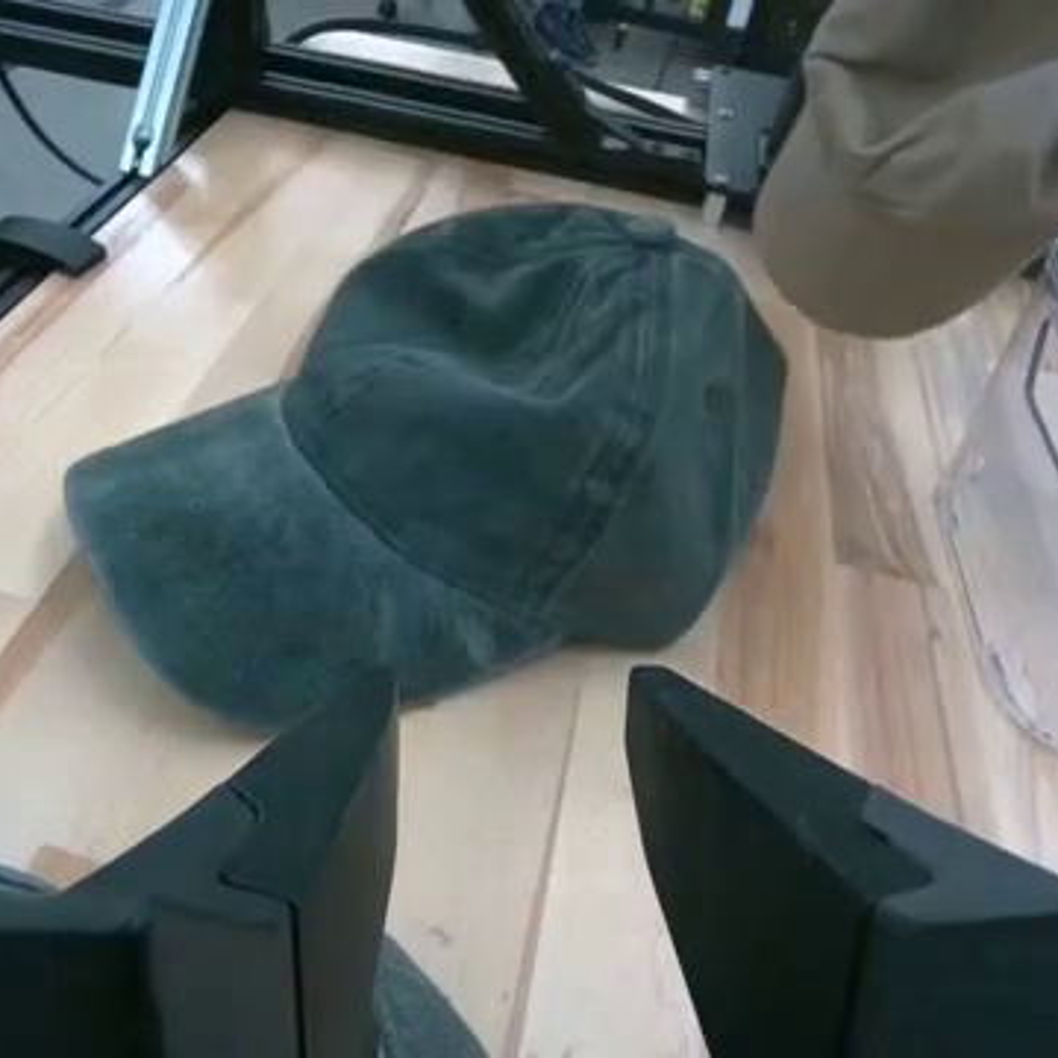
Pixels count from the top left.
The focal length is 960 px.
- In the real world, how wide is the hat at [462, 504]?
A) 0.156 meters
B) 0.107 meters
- A
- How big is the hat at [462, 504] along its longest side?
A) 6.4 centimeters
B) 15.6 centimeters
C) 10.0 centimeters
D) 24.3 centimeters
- D
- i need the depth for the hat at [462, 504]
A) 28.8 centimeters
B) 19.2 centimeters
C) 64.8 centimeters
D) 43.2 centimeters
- A
